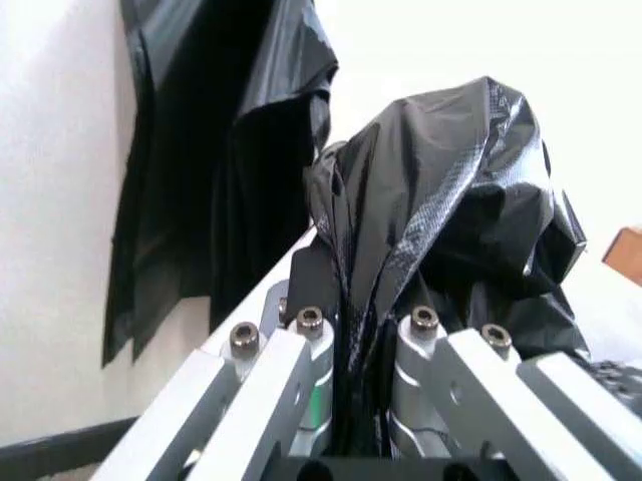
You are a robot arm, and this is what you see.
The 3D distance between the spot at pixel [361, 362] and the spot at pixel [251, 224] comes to 244 mm.
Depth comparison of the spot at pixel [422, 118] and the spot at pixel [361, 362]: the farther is the spot at pixel [422, 118].
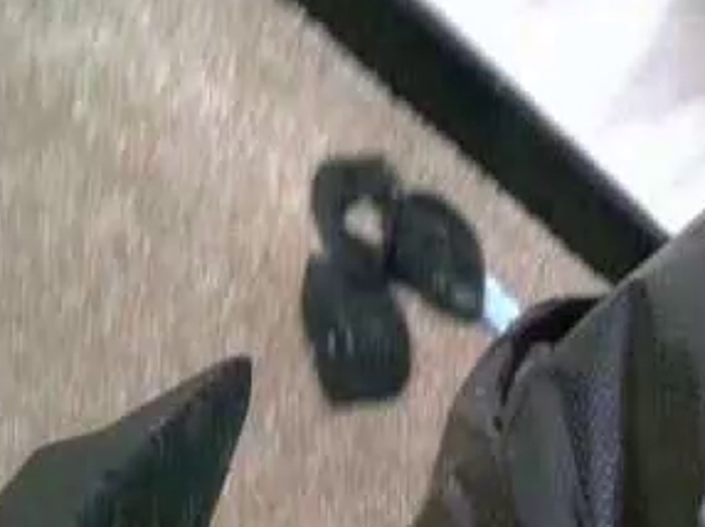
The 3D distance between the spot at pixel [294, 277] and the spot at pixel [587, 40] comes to 188 mm.
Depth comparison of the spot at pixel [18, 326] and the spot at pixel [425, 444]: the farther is the spot at pixel [425, 444].
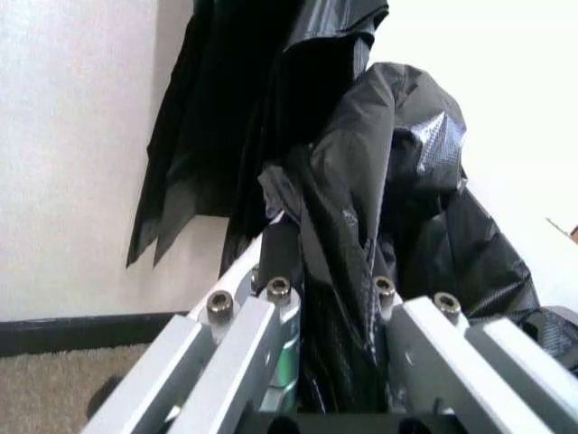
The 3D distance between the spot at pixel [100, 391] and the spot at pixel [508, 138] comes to 861 mm.
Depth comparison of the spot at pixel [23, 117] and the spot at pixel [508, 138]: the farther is the spot at pixel [508, 138].
